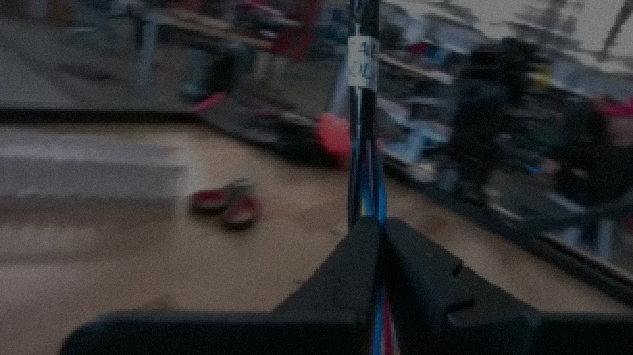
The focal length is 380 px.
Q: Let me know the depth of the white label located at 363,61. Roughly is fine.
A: About 0.1 m
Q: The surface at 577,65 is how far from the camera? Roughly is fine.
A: About 3.0 m
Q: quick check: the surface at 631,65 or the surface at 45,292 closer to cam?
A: The surface at 45,292
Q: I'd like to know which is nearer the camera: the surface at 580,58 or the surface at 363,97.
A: The surface at 363,97
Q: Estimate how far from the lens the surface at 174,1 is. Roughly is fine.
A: About 3.9 m
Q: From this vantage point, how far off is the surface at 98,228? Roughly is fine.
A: About 0.3 m
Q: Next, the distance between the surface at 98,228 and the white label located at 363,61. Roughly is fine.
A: About 0.3 m
